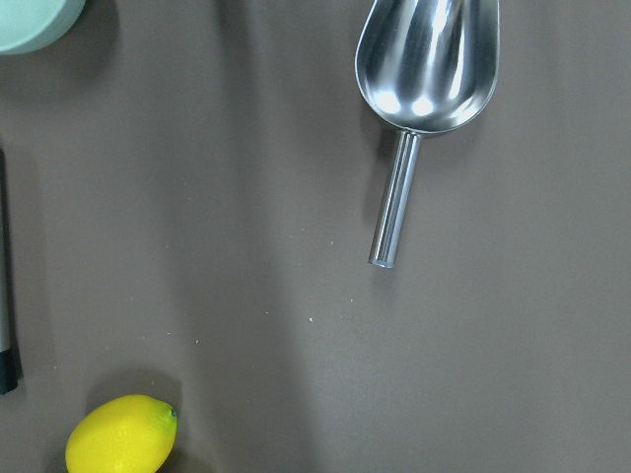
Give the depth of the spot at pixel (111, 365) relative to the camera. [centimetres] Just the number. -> 39.1
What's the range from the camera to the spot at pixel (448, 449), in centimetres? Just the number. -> 38.7
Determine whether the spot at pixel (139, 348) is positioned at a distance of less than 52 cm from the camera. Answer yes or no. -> Yes.
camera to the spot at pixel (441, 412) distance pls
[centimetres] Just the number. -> 38.4
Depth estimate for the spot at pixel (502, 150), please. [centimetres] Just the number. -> 36.3
